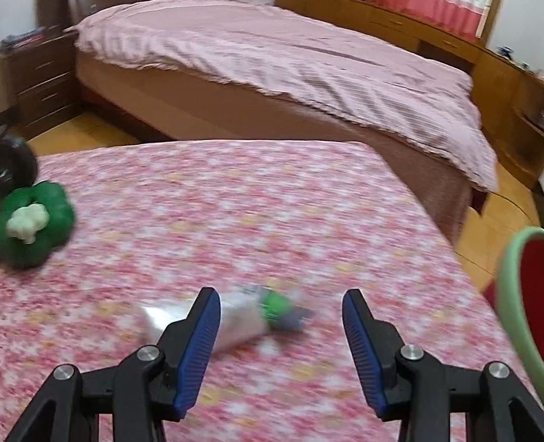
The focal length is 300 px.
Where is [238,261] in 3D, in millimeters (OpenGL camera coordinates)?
(-25, -31, -227)

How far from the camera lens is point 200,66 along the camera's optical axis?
2.917 feet

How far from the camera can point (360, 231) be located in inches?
10.56

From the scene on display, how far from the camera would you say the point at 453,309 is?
0.214 m

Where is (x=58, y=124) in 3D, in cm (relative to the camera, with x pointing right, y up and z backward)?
(-122.2, 54.1, -135.3)

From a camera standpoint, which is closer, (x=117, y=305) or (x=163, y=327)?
(x=163, y=327)

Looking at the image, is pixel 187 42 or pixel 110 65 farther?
pixel 110 65

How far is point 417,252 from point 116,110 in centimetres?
145.3

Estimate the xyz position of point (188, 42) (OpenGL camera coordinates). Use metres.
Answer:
(-0.326, 0.681, -0.986)

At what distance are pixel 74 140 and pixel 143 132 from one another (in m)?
0.429

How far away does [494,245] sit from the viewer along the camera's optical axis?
1177mm

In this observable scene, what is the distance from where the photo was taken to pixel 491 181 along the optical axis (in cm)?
63.2

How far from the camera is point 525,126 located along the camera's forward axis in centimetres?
169.5

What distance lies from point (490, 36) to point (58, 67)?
3.631m

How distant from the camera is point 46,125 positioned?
50.41 inches

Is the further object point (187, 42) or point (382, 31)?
point (382, 31)

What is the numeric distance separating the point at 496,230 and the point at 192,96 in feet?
5.091

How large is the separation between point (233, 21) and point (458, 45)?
211.4 cm

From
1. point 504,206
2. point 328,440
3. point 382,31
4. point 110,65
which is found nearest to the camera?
point 328,440

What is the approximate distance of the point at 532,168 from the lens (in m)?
1.715

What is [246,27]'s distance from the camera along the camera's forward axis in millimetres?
1345

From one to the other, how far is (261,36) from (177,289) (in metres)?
1.378

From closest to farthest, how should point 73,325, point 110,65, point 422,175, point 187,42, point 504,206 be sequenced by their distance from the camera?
point 73,325 < point 422,175 < point 187,42 < point 110,65 < point 504,206
